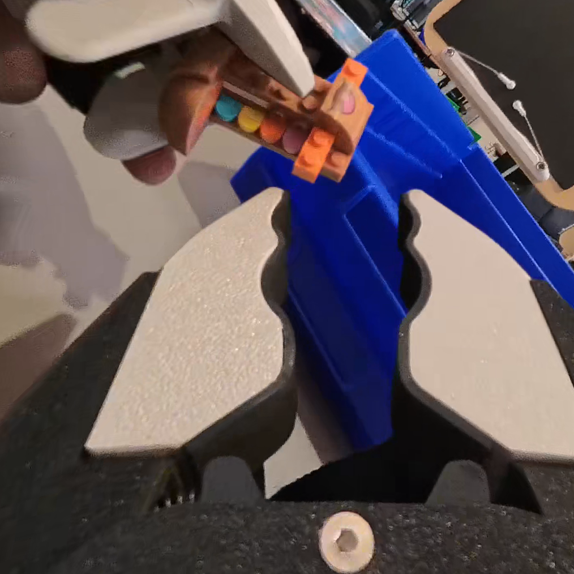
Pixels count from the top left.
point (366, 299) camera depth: 0.232 meters
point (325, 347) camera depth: 0.247 meters
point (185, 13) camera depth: 0.118 meters
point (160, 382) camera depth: 0.077 meters
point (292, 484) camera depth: 0.209 meters
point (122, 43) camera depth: 0.116 meters
